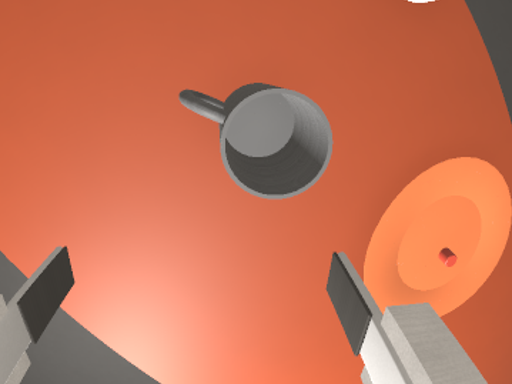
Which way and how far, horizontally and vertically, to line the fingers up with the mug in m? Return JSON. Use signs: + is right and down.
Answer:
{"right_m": 0.052, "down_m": -0.018}
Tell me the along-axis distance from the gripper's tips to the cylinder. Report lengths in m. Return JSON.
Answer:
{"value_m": 0.200}
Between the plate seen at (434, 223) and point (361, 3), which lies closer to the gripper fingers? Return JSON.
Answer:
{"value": "point (361, 3)"}
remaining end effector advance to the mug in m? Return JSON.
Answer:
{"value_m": 0.204}
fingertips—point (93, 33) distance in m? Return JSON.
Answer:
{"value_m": 0.261}
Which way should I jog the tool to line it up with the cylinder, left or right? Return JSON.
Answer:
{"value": "right"}
